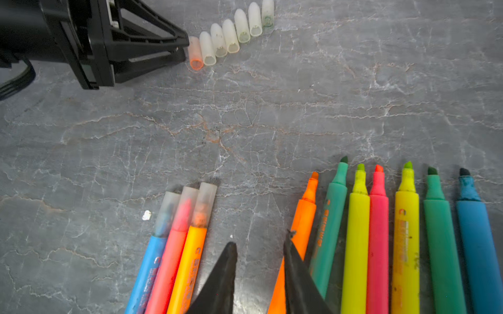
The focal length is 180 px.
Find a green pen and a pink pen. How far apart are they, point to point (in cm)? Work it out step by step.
Green pen: at (322, 259), depth: about 13.4 cm
Pink pen: at (380, 203), depth: about 14.1 cm
Offset across the image: about 6.1 cm
Depth offset = 14.1 - 13.4 = 0.7 cm
Straight-line distance = sqrt(offset across the image^2 + depth offset^2) = sqrt(6.1^2 + 0.7^2) = 6.1 cm
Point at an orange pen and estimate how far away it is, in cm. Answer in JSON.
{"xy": [306, 206], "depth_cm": 14.5}
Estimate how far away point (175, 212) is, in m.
0.156
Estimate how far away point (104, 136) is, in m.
0.201
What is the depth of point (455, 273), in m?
0.123
